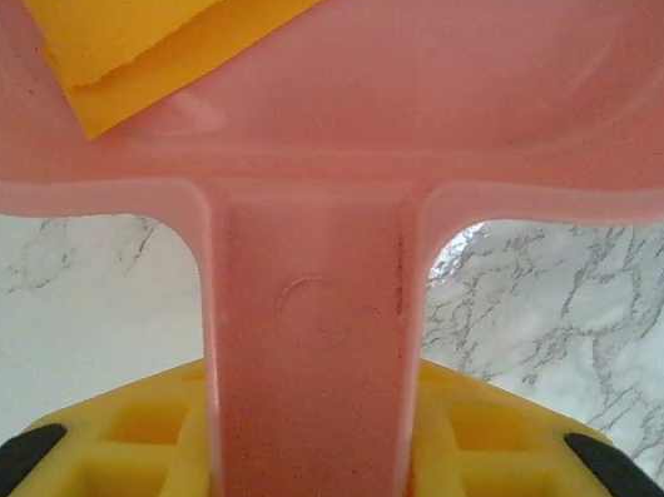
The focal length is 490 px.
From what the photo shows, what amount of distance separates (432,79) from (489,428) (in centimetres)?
5.8

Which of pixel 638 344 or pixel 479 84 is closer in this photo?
pixel 479 84

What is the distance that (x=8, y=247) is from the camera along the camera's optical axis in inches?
4.82

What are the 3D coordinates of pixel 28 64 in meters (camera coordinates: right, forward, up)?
(-0.053, 0.081, 0.032)

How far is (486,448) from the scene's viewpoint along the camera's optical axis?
0.234 ft

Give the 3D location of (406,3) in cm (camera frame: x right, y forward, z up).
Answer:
(1.3, 8.4, 4.3)

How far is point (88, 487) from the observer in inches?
2.24

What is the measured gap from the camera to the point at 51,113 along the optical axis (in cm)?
8.2

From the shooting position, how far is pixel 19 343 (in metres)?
0.137

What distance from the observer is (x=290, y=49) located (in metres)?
0.085

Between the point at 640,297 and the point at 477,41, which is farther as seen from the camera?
the point at 640,297

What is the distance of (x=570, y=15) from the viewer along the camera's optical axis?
0.276 feet

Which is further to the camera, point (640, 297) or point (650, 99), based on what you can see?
point (640, 297)

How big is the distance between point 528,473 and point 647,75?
2.55 inches

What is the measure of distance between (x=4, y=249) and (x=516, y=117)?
0.412ft

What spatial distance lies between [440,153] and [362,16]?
0.091ft

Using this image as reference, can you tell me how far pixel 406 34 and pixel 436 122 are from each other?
16 mm

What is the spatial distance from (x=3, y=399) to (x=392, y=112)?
0.477 feet

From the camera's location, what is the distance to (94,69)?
81mm

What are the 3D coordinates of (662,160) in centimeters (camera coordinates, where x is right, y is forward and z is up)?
(4.2, 6.4, 1.1)

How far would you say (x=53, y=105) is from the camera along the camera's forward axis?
0.270ft
